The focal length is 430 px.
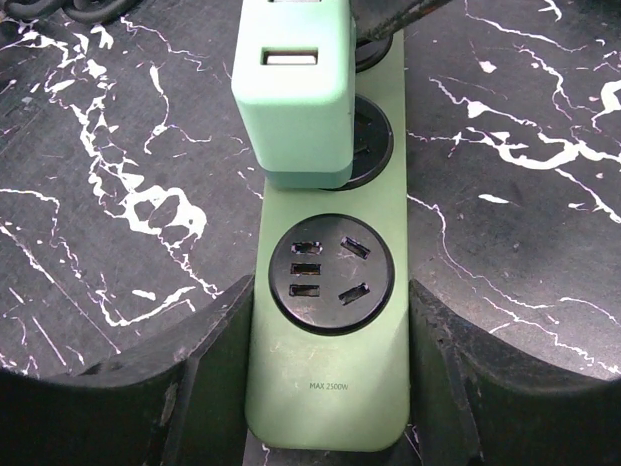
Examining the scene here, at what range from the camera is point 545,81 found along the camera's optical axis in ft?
0.541

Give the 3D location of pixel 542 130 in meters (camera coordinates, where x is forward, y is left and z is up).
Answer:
(0.159, -0.088, 0.039)

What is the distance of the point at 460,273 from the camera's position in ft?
0.488

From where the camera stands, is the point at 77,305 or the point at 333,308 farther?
the point at 77,305

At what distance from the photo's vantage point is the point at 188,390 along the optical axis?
8.2 centimetres

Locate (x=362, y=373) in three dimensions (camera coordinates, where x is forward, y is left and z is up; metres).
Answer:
(0.117, -0.014, -0.038)

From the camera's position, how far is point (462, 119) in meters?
0.169

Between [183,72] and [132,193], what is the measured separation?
65mm

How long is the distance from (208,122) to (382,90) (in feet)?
0.289

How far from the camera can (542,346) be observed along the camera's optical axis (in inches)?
5.29

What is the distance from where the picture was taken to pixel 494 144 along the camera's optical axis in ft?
0.530

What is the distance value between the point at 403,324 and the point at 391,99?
75mm

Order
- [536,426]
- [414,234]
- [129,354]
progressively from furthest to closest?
[414,234]
[129,354]
[536,426]

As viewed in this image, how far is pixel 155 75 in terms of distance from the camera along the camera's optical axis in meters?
0.218

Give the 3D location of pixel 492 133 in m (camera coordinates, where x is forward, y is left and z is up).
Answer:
(0.163, -0.071, 0.039)

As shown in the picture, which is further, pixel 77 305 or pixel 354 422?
pixel 77 305

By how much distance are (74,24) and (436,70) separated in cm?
20.2

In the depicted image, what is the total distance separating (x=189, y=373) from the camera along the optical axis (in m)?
0.083

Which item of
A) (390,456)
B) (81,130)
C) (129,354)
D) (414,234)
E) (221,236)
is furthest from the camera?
(81,130)

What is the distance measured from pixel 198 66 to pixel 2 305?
0.138 meters

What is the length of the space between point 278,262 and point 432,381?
0.170ft

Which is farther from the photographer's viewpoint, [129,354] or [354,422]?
[354,422]

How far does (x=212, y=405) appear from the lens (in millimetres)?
97
